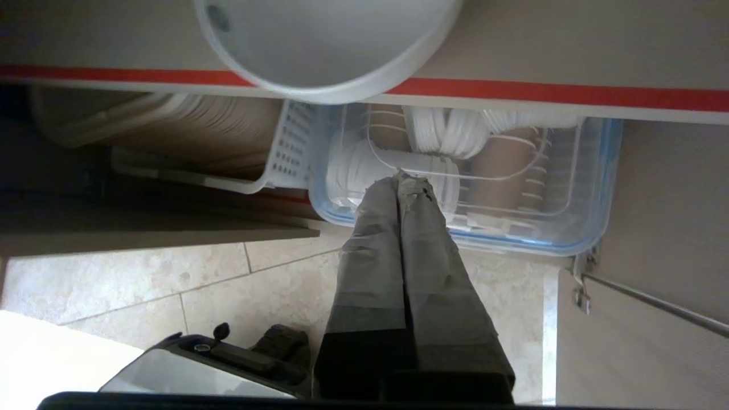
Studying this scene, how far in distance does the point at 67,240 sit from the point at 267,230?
0.247 m

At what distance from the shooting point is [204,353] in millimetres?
528

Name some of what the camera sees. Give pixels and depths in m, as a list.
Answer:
- red-edged inner shelf (569, 94): 0.177 m

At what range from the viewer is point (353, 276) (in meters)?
0.089

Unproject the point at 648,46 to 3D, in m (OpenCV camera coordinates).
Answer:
(0.131, -0.074, 0.170)

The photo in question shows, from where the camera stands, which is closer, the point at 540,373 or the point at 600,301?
the point at 600,301

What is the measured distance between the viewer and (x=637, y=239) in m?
0.315

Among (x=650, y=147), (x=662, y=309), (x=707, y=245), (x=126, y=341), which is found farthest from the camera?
(x=126, y=341)

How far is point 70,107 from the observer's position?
38.0 centimetres

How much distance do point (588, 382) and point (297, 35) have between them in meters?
0.461

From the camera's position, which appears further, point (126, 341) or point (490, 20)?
point (126, 341)

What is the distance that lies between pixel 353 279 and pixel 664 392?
28.8 cm

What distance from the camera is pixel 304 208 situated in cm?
64.5

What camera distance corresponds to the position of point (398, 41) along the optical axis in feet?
0.647

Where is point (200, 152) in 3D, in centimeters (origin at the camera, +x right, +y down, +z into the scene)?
(-22.4, -7.1, 49.1)

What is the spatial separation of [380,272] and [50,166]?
71.6 cm

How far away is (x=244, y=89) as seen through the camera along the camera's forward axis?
0.749 ft

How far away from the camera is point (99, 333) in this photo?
0.846 metres
